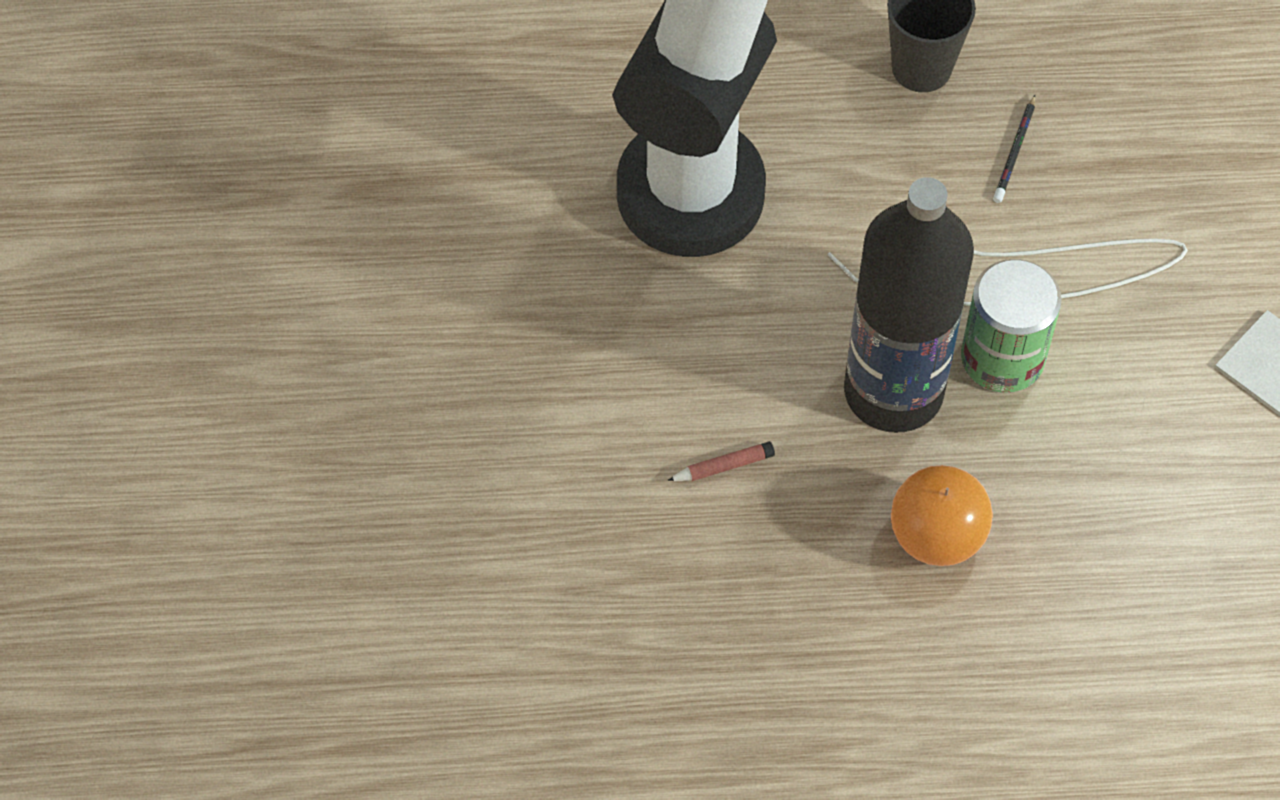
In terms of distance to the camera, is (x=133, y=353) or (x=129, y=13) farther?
(x=129, y=13)

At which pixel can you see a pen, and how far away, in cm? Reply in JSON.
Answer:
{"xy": [1014, 151], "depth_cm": 250.8}

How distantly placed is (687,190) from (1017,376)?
0.330 metres

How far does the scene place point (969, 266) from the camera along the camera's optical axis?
2.185m

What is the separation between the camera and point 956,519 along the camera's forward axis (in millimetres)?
2257

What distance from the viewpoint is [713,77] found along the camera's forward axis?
2.259 m

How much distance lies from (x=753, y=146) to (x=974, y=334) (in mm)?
285

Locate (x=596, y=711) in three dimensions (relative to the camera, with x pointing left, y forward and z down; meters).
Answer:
(0.036, 2.254, 0.255)

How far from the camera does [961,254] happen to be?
7.130ft

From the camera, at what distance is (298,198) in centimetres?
249.1

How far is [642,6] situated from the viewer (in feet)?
8.513

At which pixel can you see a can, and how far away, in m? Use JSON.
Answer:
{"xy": [1010, 325], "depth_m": 2.302}

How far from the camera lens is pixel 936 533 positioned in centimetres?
225.9

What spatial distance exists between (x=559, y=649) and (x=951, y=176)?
583mm

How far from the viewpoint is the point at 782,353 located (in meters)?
2.415

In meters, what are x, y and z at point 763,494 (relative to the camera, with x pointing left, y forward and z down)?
(-0.105, 2.349, 0.081)

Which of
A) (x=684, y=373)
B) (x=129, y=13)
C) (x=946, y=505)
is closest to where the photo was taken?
(x=946, y=505)

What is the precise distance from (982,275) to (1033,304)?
50mm

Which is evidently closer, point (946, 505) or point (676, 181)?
point (946, 505)
